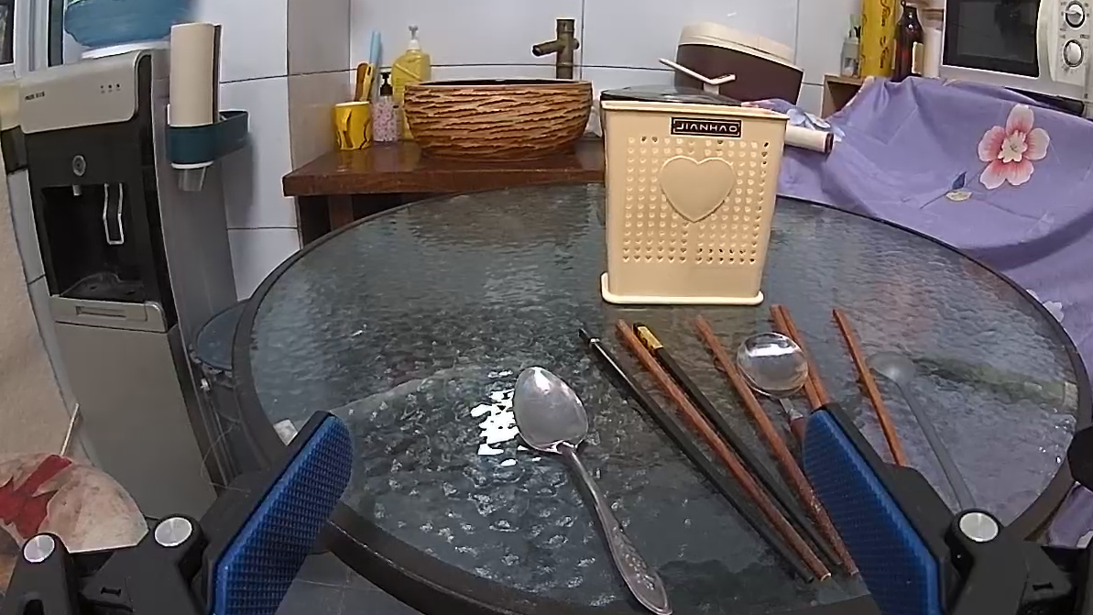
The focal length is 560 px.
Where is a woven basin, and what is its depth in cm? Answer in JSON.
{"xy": [496, 119], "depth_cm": 97.3}
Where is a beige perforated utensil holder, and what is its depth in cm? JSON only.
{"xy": [689, 173], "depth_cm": 41.2}
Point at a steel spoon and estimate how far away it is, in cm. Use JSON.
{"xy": [551, 417], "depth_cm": 27.9}
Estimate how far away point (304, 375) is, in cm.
32.8
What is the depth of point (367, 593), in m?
0.830
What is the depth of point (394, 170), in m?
0.957
